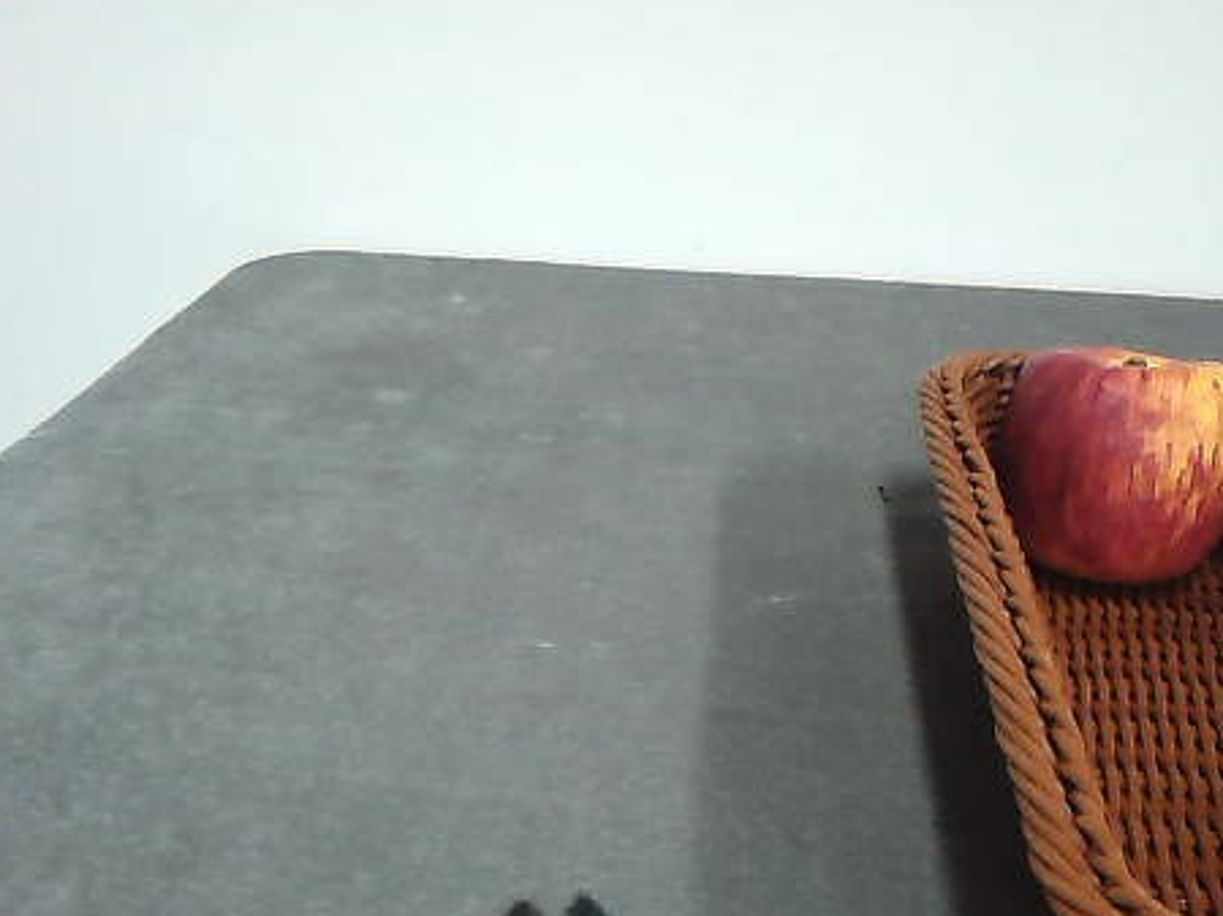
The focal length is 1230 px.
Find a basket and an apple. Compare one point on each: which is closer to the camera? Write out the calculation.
Basket: pixel (1202, 776), depth: about 31.4 cm
Apple: pixel (1118, 449), depth: about 35.6 cm
Compare the depths: 31.4 < 35.6
Answer: basket
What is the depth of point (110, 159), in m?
0.705
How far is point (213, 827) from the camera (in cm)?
30.4
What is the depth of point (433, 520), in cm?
44.3
